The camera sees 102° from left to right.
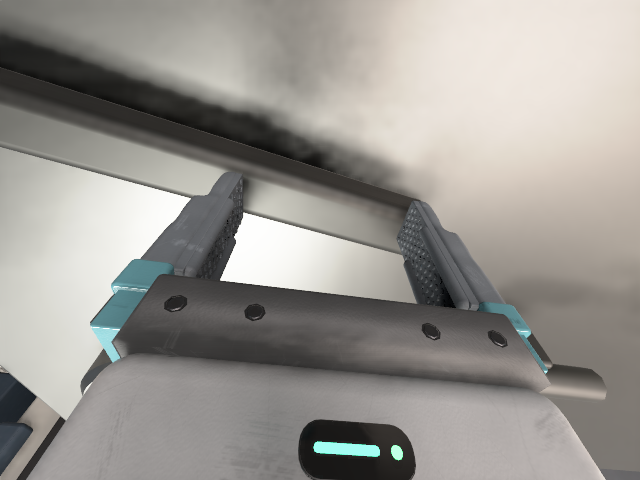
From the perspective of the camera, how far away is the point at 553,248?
0.206 meters

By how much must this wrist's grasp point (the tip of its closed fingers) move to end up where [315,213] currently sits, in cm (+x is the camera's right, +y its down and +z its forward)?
(-0.6, 0.3, 0.2)

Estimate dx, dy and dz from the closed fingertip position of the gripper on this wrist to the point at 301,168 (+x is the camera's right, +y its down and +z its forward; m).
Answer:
(-0.014, -0.024, 0.001)

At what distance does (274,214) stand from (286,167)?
28 mm

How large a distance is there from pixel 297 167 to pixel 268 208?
0.029 meters

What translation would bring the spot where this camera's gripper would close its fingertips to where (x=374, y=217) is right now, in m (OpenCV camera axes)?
(0.029, 0.005, 0.003)

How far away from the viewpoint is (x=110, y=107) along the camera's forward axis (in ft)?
0.446

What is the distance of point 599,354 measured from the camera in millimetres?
304

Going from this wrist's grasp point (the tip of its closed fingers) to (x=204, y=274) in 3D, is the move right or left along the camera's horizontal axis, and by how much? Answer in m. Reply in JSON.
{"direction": "left", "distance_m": 0.048}

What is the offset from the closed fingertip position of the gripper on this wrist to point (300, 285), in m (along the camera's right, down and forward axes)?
(-0.021, 0.060, 0.086)

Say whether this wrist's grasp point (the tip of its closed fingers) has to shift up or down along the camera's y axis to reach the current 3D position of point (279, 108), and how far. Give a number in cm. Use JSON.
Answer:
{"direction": "up", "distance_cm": 5.6}

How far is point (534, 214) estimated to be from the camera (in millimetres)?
187

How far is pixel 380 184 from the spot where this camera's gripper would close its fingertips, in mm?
47

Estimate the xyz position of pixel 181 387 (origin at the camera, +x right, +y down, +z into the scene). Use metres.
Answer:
(-0.024, 0.026, 0.045)

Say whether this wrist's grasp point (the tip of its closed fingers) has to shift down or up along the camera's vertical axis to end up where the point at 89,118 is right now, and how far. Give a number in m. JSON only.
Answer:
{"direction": "up", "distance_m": 0.040}

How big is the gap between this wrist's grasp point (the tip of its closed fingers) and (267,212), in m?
0.035

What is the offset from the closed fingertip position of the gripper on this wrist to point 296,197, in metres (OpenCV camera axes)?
(-0.017, -0.006, -0.004)

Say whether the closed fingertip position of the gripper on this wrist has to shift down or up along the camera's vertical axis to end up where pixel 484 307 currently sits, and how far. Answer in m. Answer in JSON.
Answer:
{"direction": "down", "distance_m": 0.041}

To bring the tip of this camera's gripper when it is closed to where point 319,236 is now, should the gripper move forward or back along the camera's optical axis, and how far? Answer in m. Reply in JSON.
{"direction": "forward", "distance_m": 0.051}

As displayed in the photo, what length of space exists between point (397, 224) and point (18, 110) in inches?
7.82
